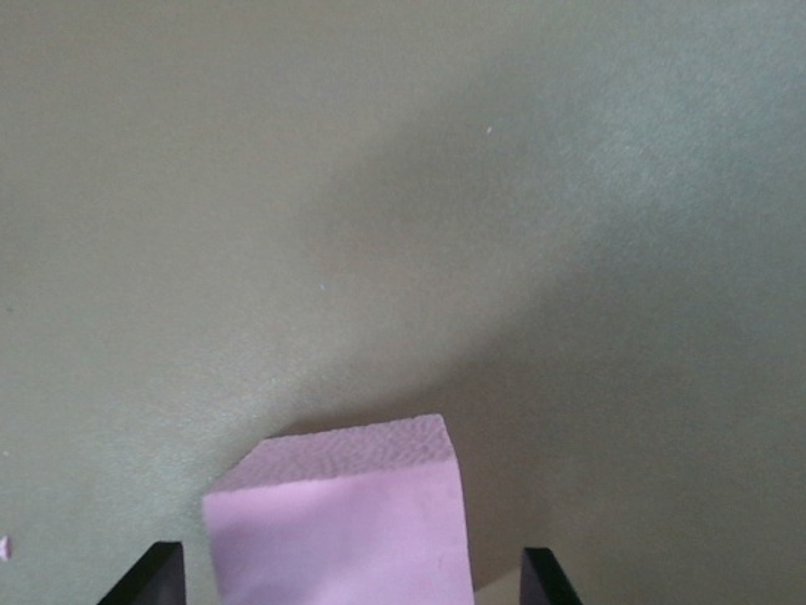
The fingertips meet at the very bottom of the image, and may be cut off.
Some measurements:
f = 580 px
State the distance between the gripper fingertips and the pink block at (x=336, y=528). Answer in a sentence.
Distance from the claw tips to the pink block at (x=336, y=528) is estimated at 0.039 metres.
